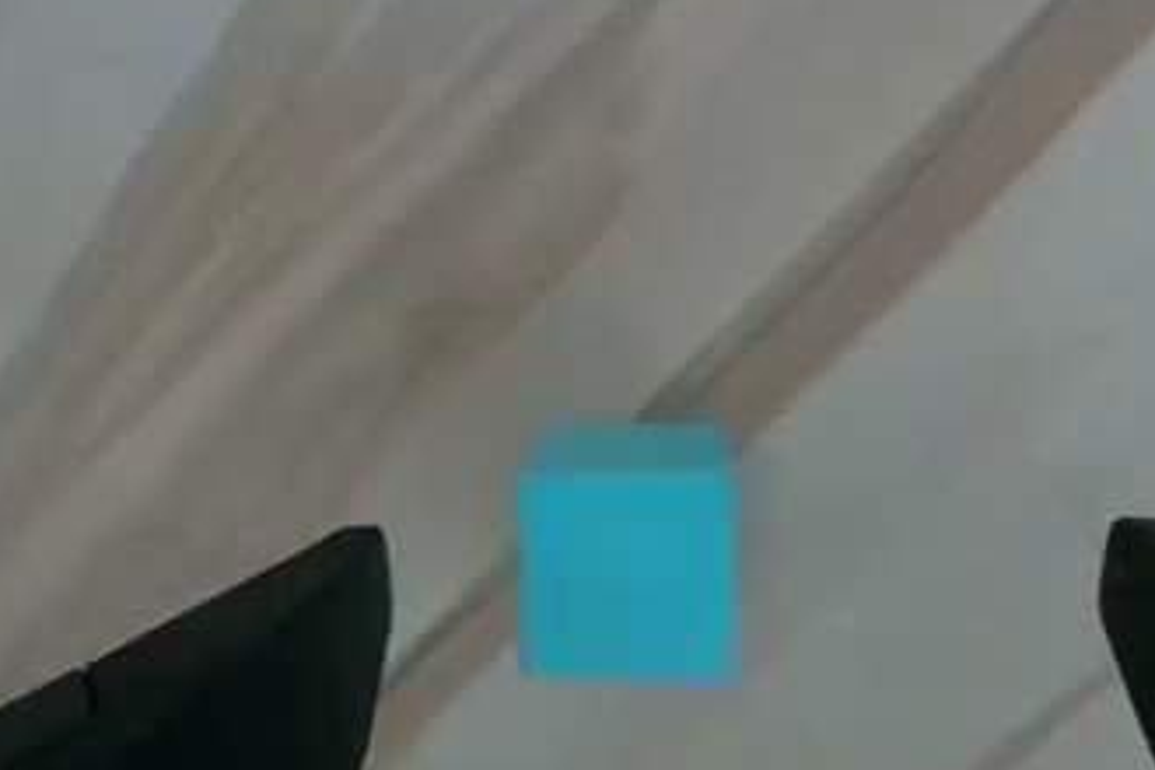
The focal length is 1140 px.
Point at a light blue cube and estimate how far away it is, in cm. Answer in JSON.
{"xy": [631, 554], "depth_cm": 15.4}
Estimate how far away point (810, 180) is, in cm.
17.4
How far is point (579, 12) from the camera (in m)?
0.170
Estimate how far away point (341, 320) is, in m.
0.179
